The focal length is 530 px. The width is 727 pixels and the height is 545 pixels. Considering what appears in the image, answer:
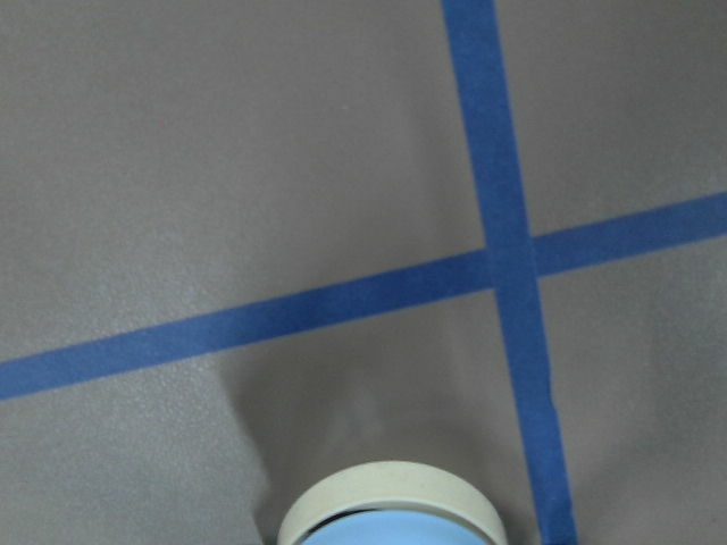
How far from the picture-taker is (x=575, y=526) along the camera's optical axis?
0.167 m

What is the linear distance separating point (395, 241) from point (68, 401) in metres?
0.106

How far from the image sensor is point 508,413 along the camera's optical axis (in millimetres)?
154

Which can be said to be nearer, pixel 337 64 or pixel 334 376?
pixel 337 64

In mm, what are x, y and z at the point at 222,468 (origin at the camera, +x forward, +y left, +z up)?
(161, 43, -59)

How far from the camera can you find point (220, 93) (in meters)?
0.124

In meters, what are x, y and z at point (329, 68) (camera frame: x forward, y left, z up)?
(0.121, 0.008, 0.048)

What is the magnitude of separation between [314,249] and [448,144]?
0.042 metres

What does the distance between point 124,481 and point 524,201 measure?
144 millimetres

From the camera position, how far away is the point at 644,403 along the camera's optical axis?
0.504 ft

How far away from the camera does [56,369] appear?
149 mm

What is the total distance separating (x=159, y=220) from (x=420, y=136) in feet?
0.226

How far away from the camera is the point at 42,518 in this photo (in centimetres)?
16.8

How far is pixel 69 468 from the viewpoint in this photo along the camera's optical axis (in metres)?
0.161

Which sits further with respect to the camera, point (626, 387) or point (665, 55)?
point (626, 387)

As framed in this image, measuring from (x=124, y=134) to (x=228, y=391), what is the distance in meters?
0.074

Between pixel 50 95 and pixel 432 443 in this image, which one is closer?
pixel 50 95

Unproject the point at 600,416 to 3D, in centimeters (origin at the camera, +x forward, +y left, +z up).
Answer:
(15.5, -7.0, -4.2)

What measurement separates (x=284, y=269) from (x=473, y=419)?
70 mm

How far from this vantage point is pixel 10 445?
0.521 ft

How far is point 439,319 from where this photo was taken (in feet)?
0.470
